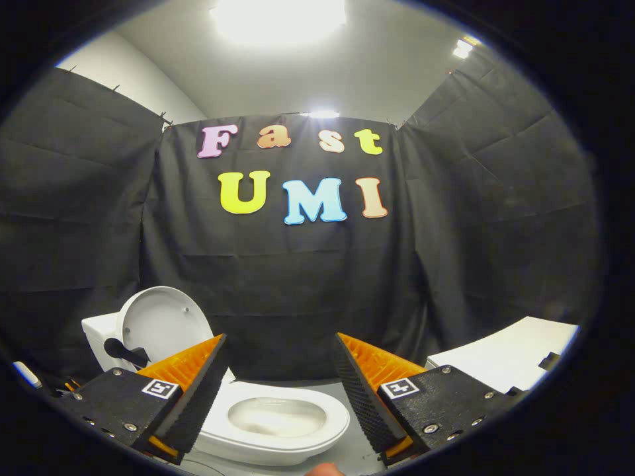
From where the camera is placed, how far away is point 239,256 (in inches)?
45.55

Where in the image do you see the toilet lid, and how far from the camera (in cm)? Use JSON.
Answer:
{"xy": [163, 324], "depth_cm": 39.9}

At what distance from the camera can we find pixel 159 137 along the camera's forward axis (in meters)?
1.29

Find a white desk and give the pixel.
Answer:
[509,357]

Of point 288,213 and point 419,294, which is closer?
point 419,294

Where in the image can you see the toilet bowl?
(276,418)

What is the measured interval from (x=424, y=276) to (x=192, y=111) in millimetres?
3241

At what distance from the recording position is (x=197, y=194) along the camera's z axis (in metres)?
1.24

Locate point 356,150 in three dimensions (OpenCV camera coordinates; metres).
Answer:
(0.309, -0.740, 1.473)

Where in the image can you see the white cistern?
(96, 336)

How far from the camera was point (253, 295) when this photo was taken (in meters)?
1.10

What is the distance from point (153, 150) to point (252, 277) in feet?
4.65

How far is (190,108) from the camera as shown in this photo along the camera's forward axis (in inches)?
78.47

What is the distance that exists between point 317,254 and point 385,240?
0.42m

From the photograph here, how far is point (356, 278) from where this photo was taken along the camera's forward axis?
1180mm

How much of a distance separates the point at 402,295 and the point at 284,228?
0.83 metres

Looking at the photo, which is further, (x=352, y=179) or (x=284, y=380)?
(x=352, y=179)

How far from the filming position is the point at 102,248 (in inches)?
29.14

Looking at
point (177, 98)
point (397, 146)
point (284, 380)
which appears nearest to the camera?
point (284, 380)

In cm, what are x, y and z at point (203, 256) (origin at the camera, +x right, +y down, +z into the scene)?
(-65.1, 11.7, 111.8)

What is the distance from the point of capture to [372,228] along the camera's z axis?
1273 millimetres
